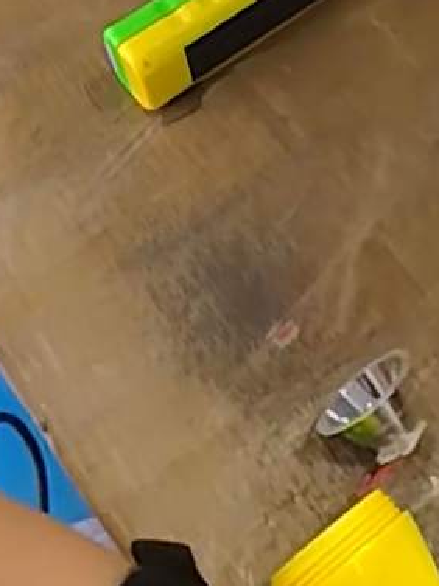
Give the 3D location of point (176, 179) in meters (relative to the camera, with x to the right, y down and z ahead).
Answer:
(-0.019, -0.052, 0.437)

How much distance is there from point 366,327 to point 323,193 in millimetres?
66

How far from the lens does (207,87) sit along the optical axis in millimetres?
453

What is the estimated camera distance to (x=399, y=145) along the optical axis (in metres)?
0.436

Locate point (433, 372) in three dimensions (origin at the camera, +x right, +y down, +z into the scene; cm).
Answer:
(8.7, 3.1, 39.4)

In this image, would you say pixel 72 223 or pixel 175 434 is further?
pixel 72 223

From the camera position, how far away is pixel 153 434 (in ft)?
1.283

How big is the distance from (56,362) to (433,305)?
15.7 centimetres

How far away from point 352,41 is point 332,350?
160mm

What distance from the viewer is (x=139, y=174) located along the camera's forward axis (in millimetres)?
438

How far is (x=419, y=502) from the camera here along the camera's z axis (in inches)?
14.78

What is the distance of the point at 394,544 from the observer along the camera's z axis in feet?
1.073

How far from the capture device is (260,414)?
39.2cm

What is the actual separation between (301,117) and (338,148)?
0.025m

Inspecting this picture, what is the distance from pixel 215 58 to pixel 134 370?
0.151m

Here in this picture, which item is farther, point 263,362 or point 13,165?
point 13,165

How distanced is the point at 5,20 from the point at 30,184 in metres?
0.099

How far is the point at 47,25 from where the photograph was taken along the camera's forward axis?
18.76 inches

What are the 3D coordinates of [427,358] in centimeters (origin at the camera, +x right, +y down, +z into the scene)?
(8.5, 2.6, 39.7)

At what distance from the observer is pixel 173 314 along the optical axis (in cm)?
40.9
